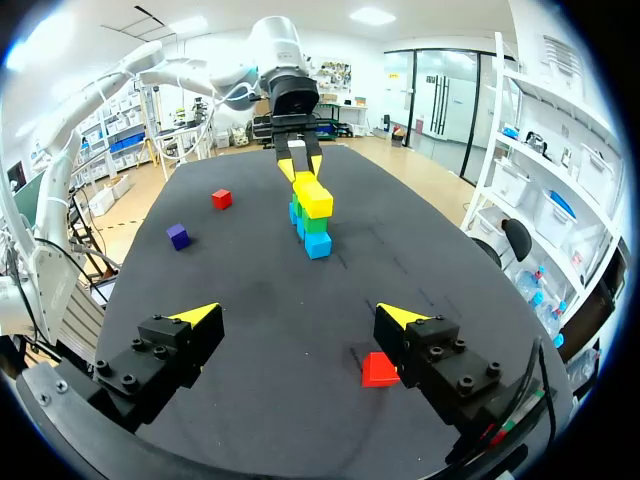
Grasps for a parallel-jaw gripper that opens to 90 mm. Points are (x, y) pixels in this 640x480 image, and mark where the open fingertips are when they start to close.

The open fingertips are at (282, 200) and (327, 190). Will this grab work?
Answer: Yes

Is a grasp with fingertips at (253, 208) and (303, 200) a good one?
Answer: No

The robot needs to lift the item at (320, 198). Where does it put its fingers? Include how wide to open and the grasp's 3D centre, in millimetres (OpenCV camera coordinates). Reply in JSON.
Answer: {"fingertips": [[285, 197], [336, 209]], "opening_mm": 85, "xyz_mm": [4, -47, 320]}

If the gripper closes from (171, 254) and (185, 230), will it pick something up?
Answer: Yes

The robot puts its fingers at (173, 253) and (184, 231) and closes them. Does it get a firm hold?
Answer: Yes

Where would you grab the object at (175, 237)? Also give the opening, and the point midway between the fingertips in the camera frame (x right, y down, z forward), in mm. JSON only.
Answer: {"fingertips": [[167, 247], [192, 234]], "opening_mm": 52, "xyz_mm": [-222, 12, 322]}

